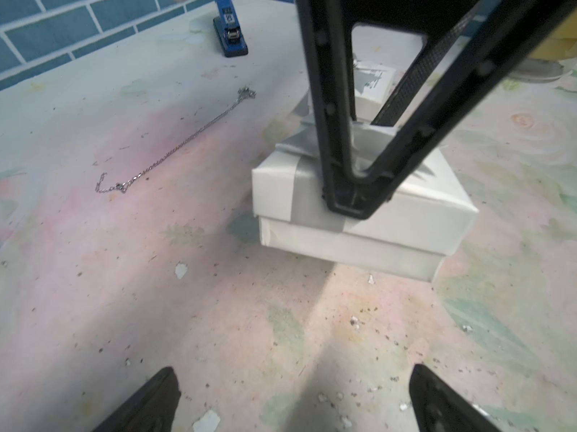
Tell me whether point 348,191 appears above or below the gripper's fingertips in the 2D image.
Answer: Point 348,191 appears above the gripper's fingertips in the 2D image.
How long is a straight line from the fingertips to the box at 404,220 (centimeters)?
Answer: I'd put it at 6.8 centimetres.
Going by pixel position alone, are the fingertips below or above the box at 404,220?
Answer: The fingertips appear below the box at 404,220 in the picture.
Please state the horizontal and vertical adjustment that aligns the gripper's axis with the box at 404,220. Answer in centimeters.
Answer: Go 4.0 centimetres right and 5.2 centimetres up.
